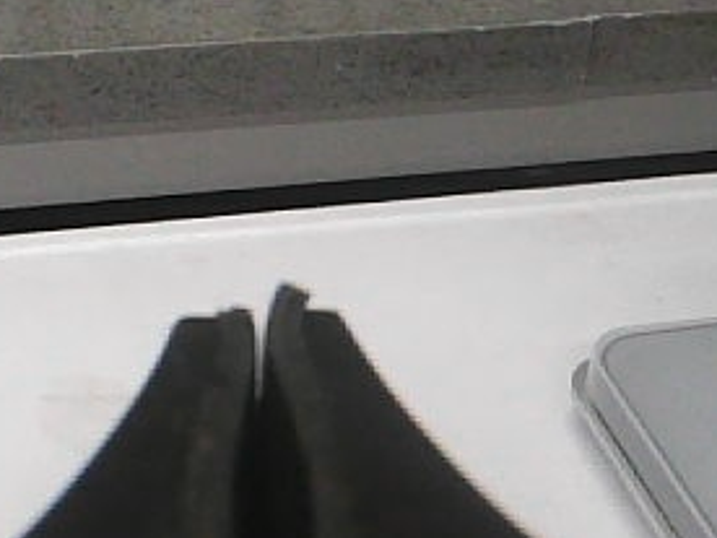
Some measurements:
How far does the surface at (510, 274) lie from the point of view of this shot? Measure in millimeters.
approximately 597 millimetres

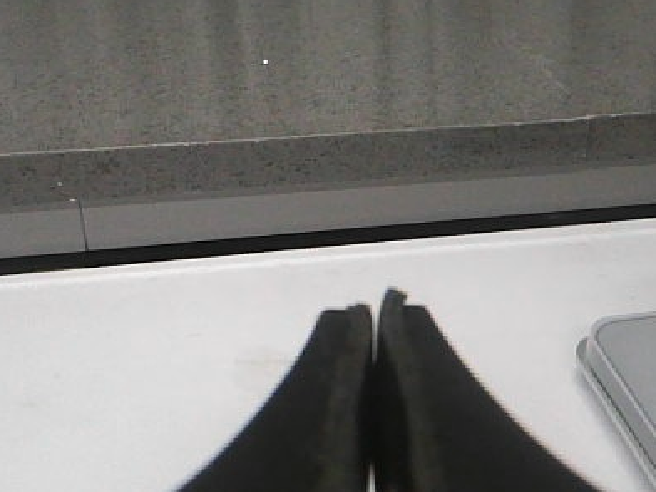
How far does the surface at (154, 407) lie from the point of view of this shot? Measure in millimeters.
approximately 489 millimetres

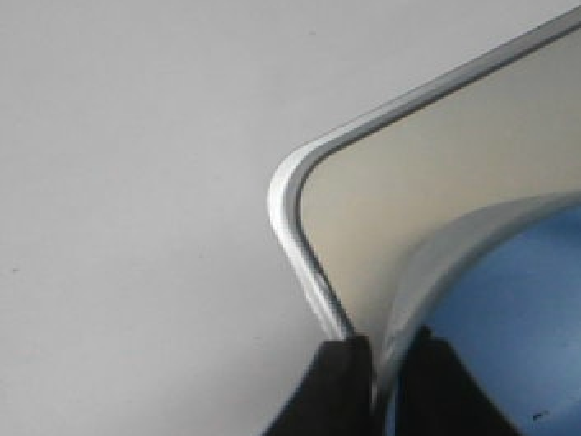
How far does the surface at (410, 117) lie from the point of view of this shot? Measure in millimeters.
approximately 241 millimetres

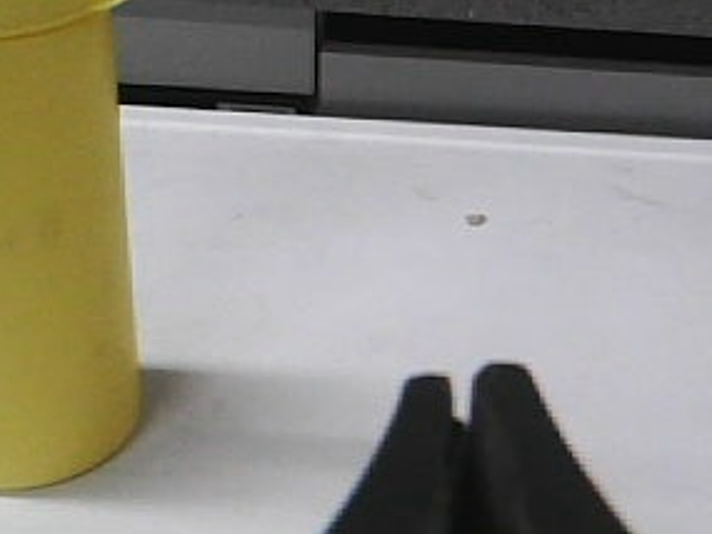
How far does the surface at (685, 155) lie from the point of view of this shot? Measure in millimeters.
approximately 565 millimetres

